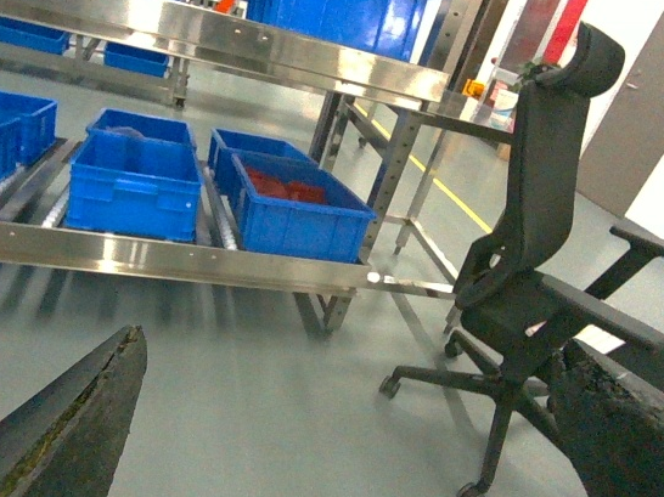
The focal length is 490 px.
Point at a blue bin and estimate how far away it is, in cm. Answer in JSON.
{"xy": [276, 226], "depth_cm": 131.7}
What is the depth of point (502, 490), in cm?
128.1
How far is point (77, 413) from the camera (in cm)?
7.2
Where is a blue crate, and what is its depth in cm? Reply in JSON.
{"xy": [133, 185], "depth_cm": 121.7}
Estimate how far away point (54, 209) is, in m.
1.320
